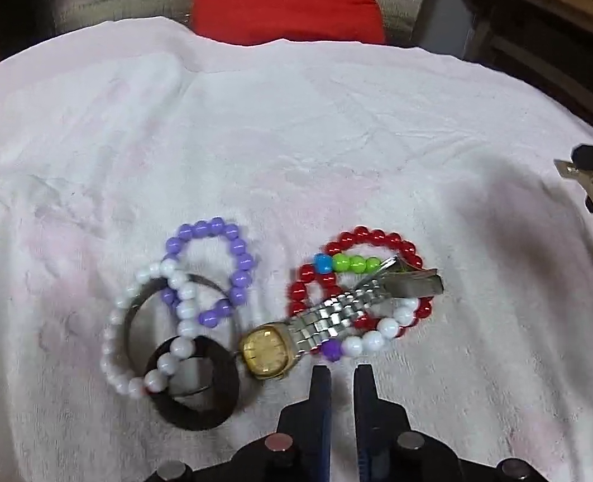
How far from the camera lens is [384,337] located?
0.150 metres

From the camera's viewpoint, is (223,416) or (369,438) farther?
(223,416)

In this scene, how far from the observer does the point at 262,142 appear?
0.863 ft

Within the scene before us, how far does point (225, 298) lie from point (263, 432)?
70 mm

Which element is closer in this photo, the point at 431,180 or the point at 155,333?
the point at 155,333

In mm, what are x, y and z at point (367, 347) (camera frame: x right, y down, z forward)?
(32, 49, 149)

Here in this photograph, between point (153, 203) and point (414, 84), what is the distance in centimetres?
34.3

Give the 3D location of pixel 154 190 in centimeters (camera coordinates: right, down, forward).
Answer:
(-9.9, -3.7, 22.4)

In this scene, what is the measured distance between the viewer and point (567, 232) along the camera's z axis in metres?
0.221

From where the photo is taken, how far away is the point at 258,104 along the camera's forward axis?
31.8cm

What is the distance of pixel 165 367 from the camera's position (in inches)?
5.21

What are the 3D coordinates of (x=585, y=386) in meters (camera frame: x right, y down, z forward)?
(0.169, 0.080, 0.134)

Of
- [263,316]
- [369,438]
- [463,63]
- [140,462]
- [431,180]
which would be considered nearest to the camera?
[369,438]

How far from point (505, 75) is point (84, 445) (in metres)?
0.778

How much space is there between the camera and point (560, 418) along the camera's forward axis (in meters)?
0.123

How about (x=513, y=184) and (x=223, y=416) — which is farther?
(x=513, y=184)

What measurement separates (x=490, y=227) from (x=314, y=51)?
0.389 m

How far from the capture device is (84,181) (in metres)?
0.233

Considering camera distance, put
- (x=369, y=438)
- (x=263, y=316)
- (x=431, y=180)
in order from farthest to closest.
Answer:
(x=431, y=180) > (x=263, y=316) > (x=369, y=438)

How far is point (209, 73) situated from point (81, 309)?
0.333 metres

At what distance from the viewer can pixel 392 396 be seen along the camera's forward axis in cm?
13.7

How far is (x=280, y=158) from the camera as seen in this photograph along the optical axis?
0.806 ft

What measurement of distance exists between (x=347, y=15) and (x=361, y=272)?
65.5 cm
